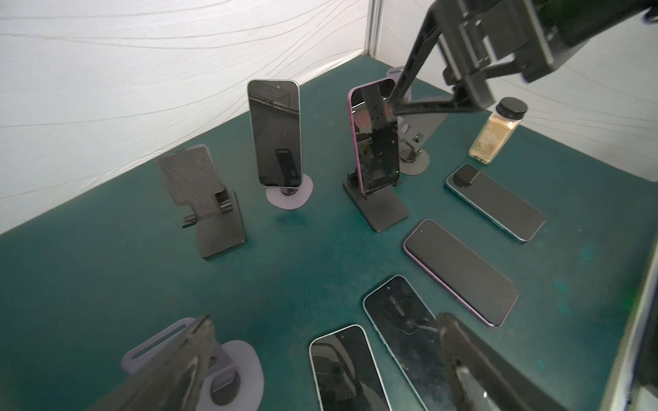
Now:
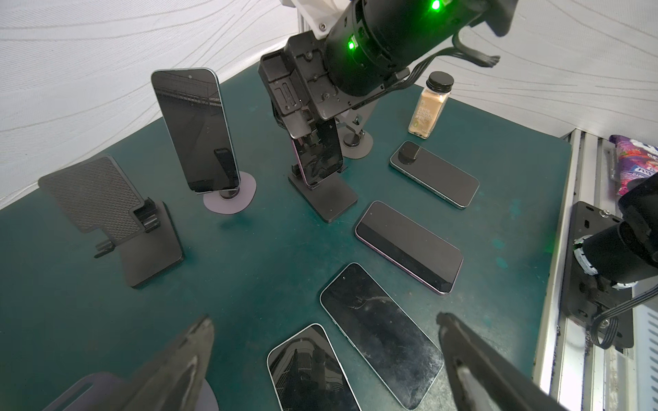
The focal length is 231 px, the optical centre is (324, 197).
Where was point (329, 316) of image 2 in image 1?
[371, 321]
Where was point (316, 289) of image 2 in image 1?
[360, 294]
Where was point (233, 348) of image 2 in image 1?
[280, 329]
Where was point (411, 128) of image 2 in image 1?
[472, 152]
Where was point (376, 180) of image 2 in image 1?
[429, 199]
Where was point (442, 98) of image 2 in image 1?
[512, 124]
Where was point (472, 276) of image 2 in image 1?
[527, 315]
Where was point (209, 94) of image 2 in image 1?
[291, 102]
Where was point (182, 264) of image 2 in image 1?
[244, 247]
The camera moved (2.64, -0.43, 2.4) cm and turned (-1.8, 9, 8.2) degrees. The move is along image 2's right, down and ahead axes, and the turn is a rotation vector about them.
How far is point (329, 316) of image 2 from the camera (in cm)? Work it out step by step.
Same point in image 1: (371, 321)
Lens distortion: small, but non-square pixels can throw off triangulation
Depth by eye ≈ 28.6 cm
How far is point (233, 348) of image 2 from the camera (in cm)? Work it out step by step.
Same point in image 1: (280, 329)
Lens distortion: small, but non-square pixels can throw off triangulation
Depth by eye ≈ 26.9 cm
